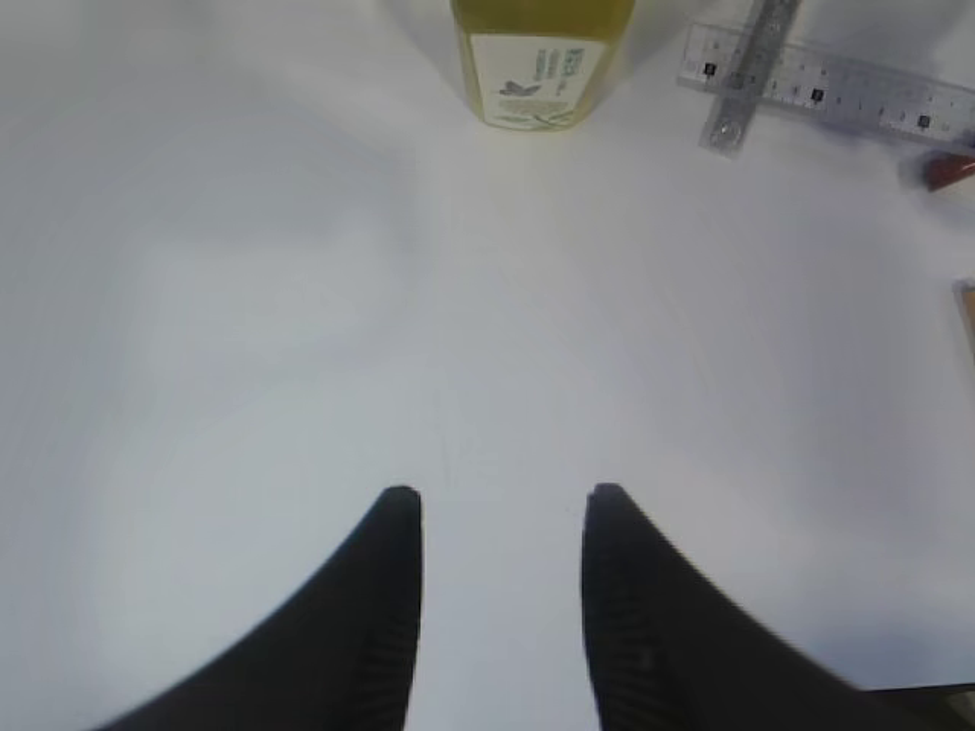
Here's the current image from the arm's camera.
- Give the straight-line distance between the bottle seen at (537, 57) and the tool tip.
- approx 18.6 centimetres
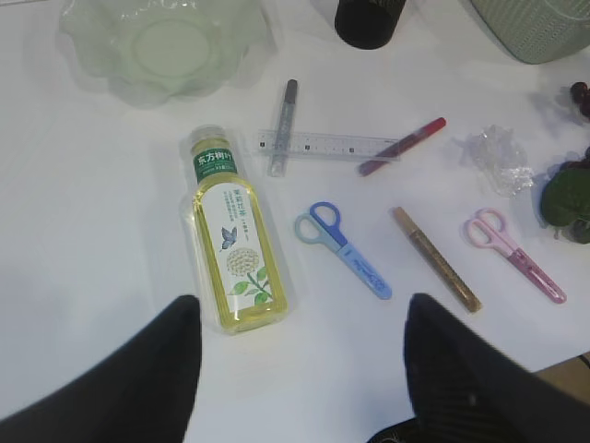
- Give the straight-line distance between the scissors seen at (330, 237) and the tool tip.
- approx 34.9 centimetres
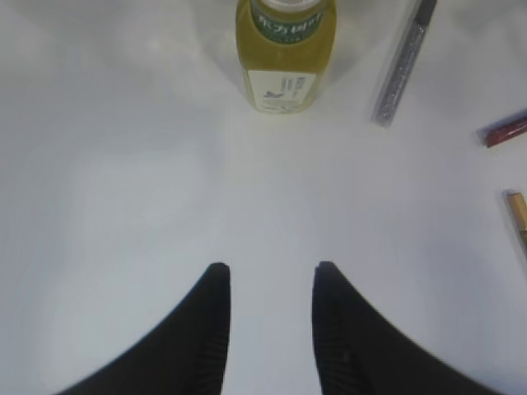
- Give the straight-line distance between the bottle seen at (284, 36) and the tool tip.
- approx 15.0 centimetres
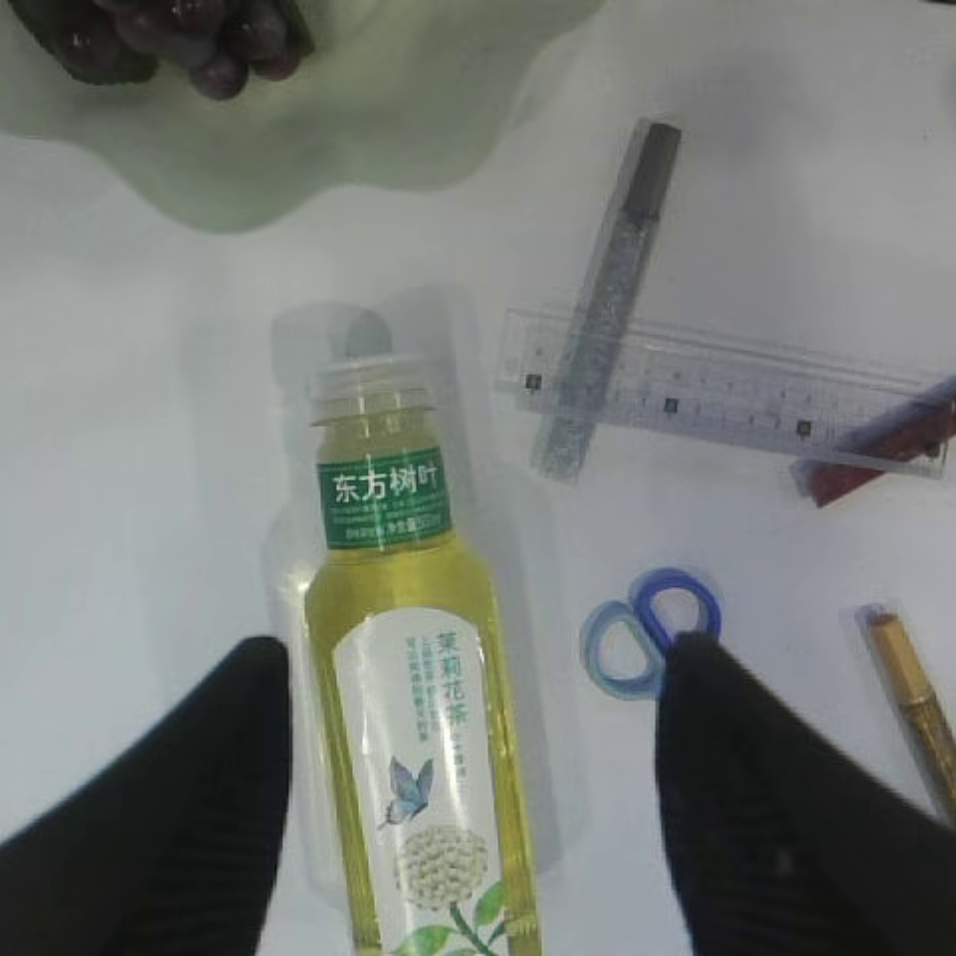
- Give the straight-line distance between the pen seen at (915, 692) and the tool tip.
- approx 30.1 centimetres
